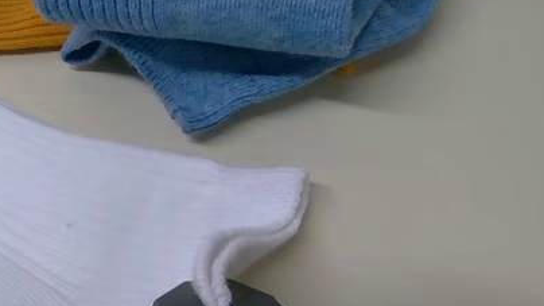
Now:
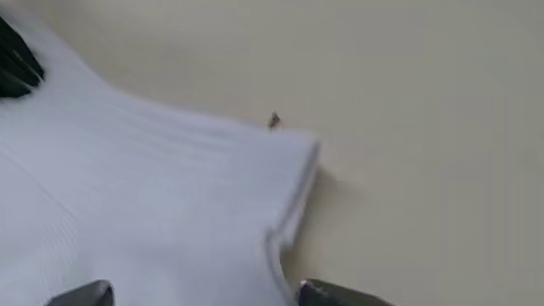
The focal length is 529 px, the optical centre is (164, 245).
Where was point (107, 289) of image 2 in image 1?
on the gripper
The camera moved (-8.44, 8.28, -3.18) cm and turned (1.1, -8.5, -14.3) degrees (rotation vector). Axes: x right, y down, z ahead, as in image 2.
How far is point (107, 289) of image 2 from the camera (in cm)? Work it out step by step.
In image 1: it moves with the camera, so can't triangulate
Depth ~ 9.3 cm
